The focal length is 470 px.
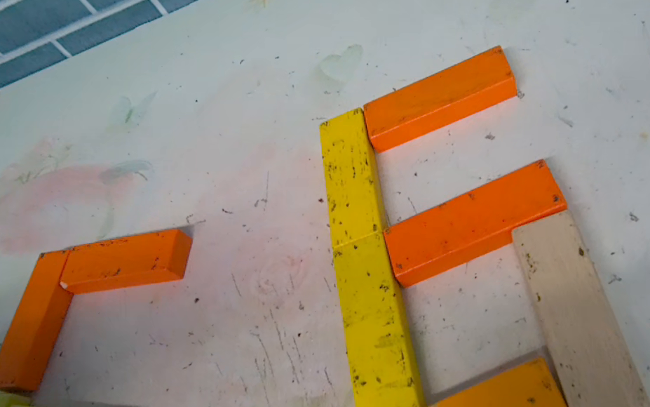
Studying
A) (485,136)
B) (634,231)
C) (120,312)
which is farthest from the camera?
(120,312)

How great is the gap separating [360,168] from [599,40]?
0.519 feet

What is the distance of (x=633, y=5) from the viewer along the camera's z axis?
0.893 feet

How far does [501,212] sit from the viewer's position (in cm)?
22.5

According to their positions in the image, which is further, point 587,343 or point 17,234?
point 17,234

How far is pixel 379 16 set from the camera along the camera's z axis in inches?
14.68

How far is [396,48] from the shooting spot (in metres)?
0.347

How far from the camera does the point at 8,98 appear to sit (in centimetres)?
57.8

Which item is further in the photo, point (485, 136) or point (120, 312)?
point (120, 312)

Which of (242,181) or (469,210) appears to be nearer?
(469,210)

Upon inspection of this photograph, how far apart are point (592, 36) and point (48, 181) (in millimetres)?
438

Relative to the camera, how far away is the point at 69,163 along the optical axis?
455 mm

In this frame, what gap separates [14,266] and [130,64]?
0.197 meters

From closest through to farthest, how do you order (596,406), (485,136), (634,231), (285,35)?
(596,406) < (634,231) < (485,136) < (285,35)

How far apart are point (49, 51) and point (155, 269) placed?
1.245 feet

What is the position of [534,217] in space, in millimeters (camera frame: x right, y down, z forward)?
(102, 7, 216)

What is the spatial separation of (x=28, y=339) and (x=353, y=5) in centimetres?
31.7

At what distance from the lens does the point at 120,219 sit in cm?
38.2

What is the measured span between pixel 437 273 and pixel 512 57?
0.472ft

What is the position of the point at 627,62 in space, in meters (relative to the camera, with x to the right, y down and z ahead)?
(0.171, -0.074, 0.254)

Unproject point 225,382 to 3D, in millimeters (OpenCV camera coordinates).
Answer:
(-52, 93, 263)

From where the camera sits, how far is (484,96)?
27.5 centimetres

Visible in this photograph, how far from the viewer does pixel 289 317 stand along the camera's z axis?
266mm
